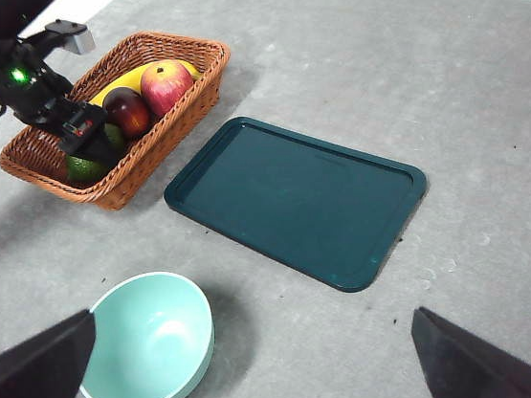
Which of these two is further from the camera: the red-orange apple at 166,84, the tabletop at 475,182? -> the red-orange apple
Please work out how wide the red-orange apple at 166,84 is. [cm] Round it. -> roughly 7 centimetres
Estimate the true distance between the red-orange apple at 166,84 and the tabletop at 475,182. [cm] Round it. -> roughly 37 centimetres
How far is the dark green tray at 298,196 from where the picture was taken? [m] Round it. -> roughly 0.48 metres
